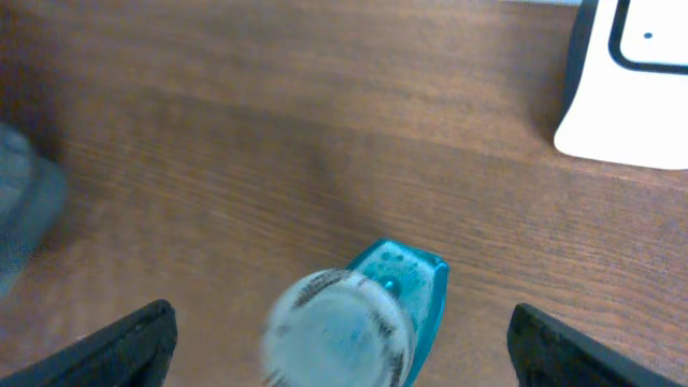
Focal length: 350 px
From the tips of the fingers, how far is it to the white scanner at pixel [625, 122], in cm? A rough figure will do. 21 centimetres in a straight line.
